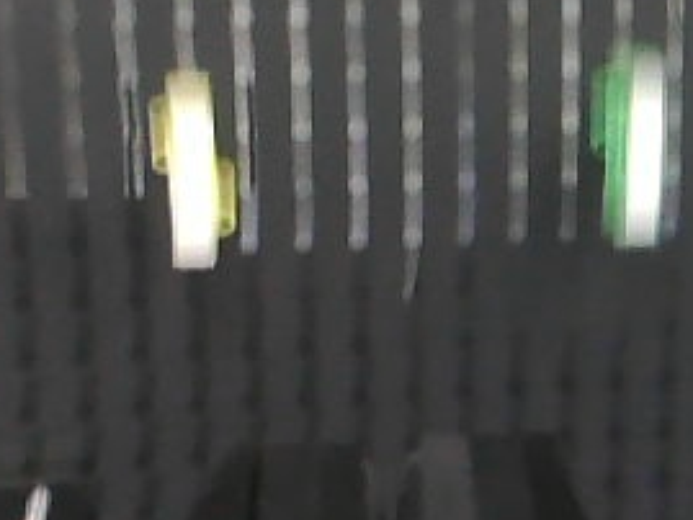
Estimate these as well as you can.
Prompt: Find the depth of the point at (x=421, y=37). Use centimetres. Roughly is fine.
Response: Roughly 36 centimetres.

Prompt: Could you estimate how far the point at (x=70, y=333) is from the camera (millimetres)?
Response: The camera is 366 millimetres from the point at (x=70, y=333).

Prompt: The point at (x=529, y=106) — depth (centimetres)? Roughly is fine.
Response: Depth: 37 centimetres.

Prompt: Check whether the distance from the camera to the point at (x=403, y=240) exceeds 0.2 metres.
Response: yes

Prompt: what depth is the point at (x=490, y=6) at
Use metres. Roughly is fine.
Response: Looks like 0.36 metres.

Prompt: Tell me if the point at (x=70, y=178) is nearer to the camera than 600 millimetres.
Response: yes

